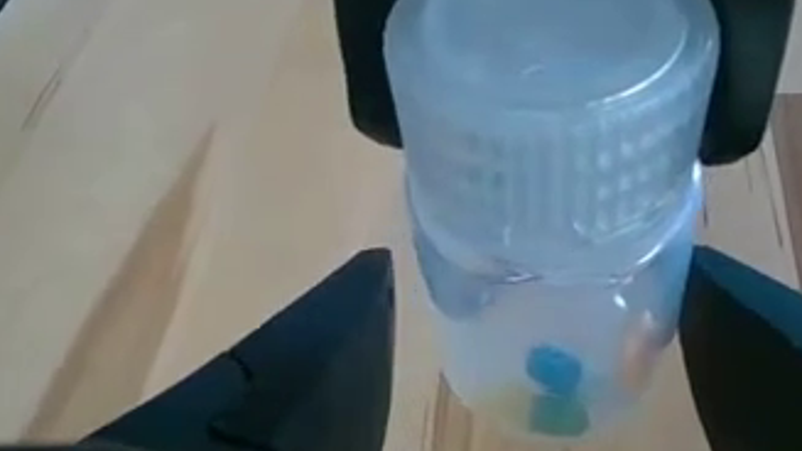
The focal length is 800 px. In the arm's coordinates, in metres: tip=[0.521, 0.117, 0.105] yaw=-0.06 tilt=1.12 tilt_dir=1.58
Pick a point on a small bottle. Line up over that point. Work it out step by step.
Small bottle: at (550, 28)
Spot straight below the gripper: (549, 277)
Offset right in the picture ~ 0.002 m
Offset up in the picture ~ 0.001 m
Picture right, in the arm's axes = (cos(yaw), sin(yaw)) = (cos(-0.06), sin(-0.06)) = (0.998, -0.060)
Picture up, in the arm's axes = (-sin(yaw), cos(yaw)) = (0.060, 0.998)
Move = offset right * picture right + offset up * picture up = 0.002 * (0.998, -0.060) + 0.001 * (0.060, 0.998) = (0.002, 0.001) m
New position = tip + move = (0.521, 0.117) + (0.002, 0.001) = (0.523, 0.118) m
Distance to move = sqrt(0.002**2 + 0.001**2) = 0.002 m
Lined up to begin with (within 0.02 m)? 0.002 < 0.02, so yes
